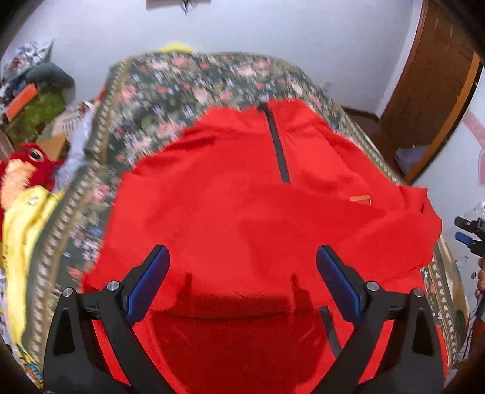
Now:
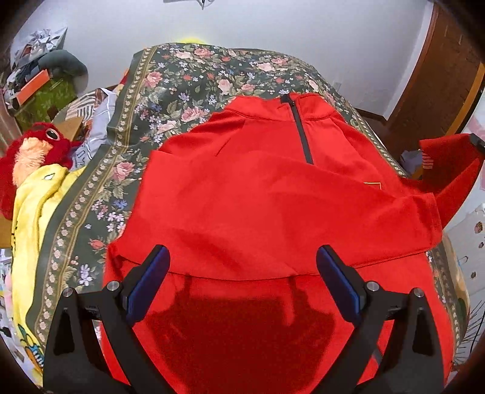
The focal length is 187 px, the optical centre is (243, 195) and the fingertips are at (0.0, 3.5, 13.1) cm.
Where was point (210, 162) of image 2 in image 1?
[179, 185]
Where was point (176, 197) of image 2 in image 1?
[146, 225]
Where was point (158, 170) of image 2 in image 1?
[129, 195]
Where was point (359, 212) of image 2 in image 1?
[343, 232]
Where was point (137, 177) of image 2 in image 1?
[111, 202]
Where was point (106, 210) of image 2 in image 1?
[82, 238]
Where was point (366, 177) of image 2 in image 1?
[353, 191]
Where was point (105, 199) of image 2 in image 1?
[82, 225]
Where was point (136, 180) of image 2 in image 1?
[110, 206]
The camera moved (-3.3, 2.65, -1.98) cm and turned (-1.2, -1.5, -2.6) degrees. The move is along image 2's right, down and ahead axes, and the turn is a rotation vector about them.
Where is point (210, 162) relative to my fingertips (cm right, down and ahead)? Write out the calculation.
In image 1: (179, 185)
Lens distortion: too large to triangulate
Estimated depth ≈ 27.1 cm
Right of the camera ≈ -4.9 cm
Down from the camera ≈ -5.0 cm
From the fingertips = (right, down, depth) - fingertips = (-4.9, -5.0, 27.1) - (0.0, 3.5, 13.1) = (-4.9, -8.5, 14.0) cm
Between the fingers? no
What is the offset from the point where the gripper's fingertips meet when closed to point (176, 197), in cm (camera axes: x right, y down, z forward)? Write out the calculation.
In image 1: (146, 225)
Lens distortion: too large to triangulate
Estimated depth ≈ 22.8 cm
Right of the camera ≈ -8.5 cm
Down from the camera ≈ 0.2 cm
From the fingertips = (right, down, depth) - fingertips = (-8.5, 0.2, 22.8) - (0.0, 3.5, 13.1) = (-8.5, -3.3, 9.7) cm
Between the fingers? no
